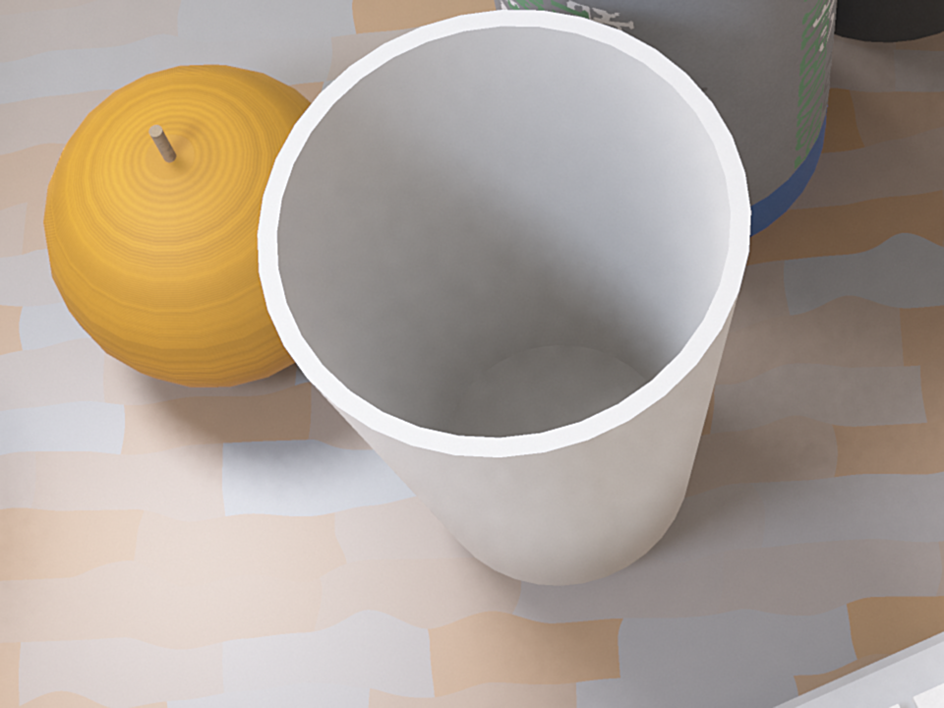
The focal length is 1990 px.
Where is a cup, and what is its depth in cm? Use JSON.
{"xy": [515, 278], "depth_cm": 38.9}
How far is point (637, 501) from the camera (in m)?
0.347
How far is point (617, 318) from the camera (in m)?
0.395
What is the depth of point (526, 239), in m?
0.377
